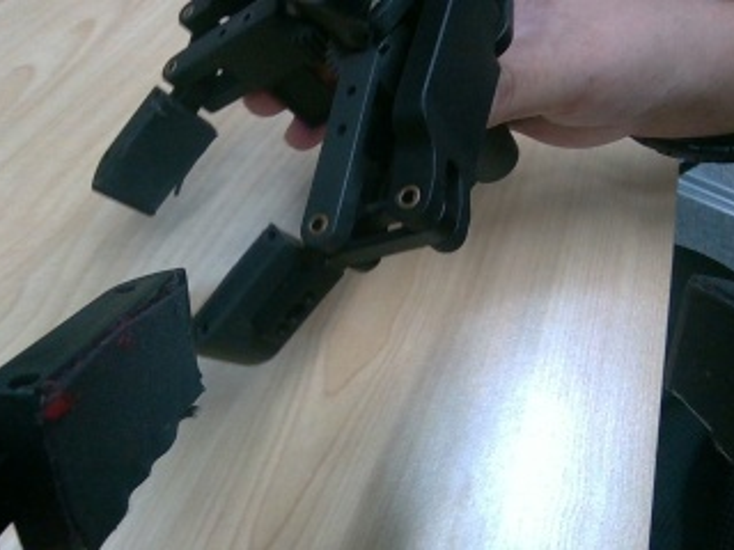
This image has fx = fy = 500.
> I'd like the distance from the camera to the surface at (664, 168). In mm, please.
Its depth is about 277 millimetres.
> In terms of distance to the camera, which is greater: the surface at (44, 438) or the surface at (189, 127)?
The surface at (189, 127) lies farther out.
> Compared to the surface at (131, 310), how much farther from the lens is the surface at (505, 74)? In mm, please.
Around 61 millimetres deeper.
